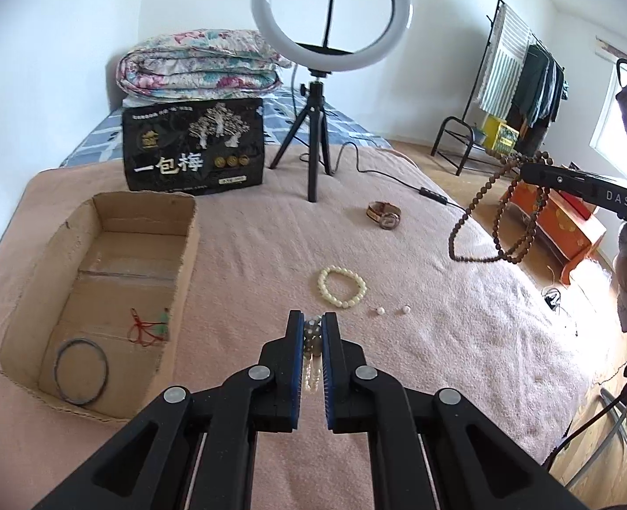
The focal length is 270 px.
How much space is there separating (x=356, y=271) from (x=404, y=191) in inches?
11.65

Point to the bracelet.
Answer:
(343, 288)

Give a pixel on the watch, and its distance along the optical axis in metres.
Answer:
(385, 215), 0.429 metres

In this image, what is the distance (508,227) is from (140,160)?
1.72 metres

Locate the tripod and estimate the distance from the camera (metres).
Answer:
(314, 123), 0.417 metres

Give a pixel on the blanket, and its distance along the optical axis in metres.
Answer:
[243,246], 0.343 metres

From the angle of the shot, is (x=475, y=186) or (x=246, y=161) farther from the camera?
(x=475, y=186)

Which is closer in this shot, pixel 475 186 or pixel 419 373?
pixel 419 373

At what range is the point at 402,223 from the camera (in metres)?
0.46

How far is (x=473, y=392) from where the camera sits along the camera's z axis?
24.0 centimetres

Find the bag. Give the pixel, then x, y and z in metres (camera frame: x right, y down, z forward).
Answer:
(193, 145), at (-0.188, -0.172, 0.373)

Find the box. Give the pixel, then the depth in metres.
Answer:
(102,290), 0.238 metres

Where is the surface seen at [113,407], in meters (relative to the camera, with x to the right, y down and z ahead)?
(-0.174, 0.134, 0.160)

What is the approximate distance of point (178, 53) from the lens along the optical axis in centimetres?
74.0

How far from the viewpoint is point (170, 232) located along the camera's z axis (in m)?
0.32

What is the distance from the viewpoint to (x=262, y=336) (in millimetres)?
256

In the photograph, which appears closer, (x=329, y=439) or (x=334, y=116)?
(x=329, y=439)

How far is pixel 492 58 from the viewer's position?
1.23 meters

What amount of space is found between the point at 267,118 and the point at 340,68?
52.6 cm

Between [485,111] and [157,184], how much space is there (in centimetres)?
220.0

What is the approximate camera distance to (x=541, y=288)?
0.95 m

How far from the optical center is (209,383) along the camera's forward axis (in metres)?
0.21

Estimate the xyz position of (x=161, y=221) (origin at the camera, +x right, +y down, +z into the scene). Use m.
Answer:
(-0.197, -0.043, 0.311)
